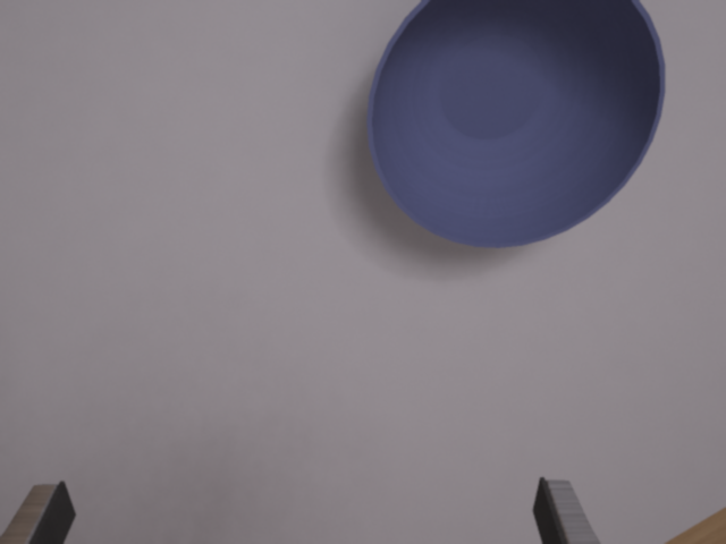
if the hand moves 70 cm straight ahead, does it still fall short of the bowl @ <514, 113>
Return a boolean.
false
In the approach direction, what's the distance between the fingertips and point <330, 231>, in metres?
0.322
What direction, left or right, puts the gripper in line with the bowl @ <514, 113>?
right
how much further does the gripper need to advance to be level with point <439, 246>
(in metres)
0.324
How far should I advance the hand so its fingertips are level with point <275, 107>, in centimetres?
32.0
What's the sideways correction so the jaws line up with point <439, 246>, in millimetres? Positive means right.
77
